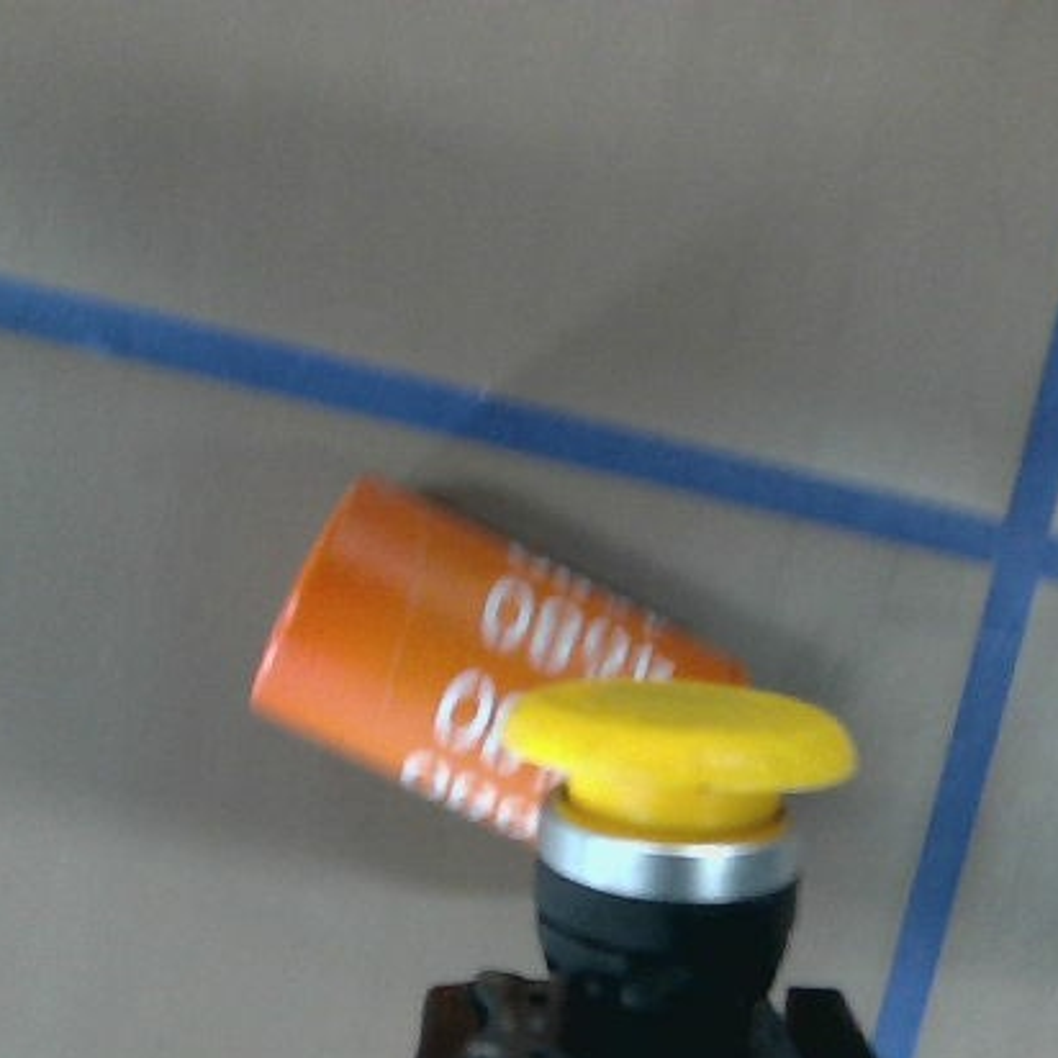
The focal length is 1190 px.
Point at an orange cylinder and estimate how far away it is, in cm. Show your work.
Position in the image: (422, 617)
Edge pixels: (436, 799), (553, 562)
Size in pixels = √((553 − 436)² + (799 − 562)²) = 264 px
Real size ≈ 4.7 cm
Depth = focal length × real size / size in pixels = 1190 × 4.7 / 264 = 21.2 cm
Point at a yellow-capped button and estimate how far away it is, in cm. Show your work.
Position in the image: (666, 758)
Edge pixels: (530, 761), (856, 761)
Size in pixels = 856 − 530 = 326 px
Real size ≈ 3.9 cm
Depth = focal length × real size / size in pixels = 1190 × 3.9 / 326 = 14.2 cm
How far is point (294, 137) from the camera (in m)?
0.231
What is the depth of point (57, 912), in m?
0.243
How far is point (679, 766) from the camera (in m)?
0.135
